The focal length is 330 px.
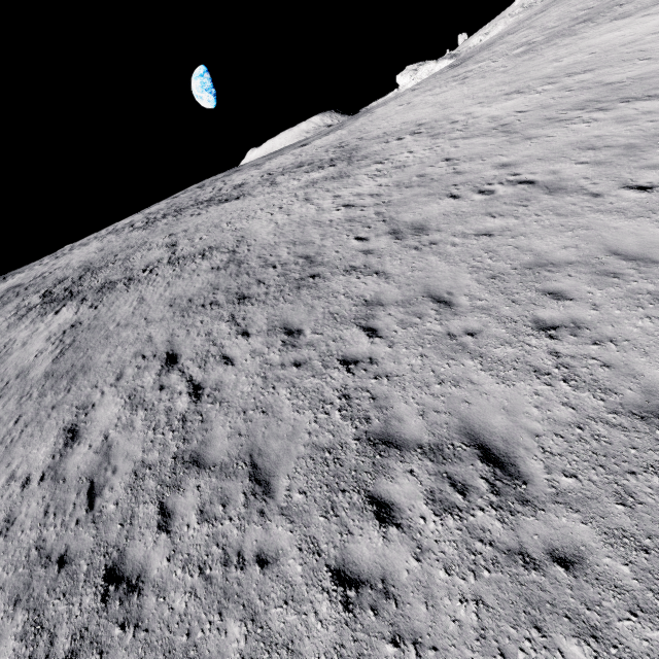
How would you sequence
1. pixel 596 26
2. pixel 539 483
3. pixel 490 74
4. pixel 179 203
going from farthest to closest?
pixel 179 203 > pixel 490 74 > pixel 596 26 > pixel 539 483

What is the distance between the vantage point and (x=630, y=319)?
6.22 m

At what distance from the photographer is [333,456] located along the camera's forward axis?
6.13m

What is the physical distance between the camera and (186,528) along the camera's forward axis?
593cm

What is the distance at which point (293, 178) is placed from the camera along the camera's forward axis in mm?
24250

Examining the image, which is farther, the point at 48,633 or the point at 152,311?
the point at 152,311

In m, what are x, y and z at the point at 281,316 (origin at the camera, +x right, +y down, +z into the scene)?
(-1.48, -0.40, 10.19)

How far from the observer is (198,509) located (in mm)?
6152

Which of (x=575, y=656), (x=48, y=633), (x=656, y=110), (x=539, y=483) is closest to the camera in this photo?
(x=575, y=656)

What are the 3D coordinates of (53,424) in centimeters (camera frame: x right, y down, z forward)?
(-812, 280, 967)

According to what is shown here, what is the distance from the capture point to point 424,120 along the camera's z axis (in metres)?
21.4

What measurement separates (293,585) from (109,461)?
561 centimetres

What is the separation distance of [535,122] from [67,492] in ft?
67.5

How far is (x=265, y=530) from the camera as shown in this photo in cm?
548

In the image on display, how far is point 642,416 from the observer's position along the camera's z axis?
16.5ft

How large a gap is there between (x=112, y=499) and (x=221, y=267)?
34.3 ft

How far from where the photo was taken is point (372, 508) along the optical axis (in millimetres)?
5258

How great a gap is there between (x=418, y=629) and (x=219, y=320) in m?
9.60

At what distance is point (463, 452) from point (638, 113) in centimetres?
1405

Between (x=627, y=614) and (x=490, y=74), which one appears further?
(x=490, y=74)

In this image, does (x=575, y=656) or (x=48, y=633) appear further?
(x=48, y=633)

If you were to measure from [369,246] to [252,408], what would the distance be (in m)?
6.99

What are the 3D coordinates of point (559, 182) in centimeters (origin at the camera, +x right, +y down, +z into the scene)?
(721, -460, 1032)
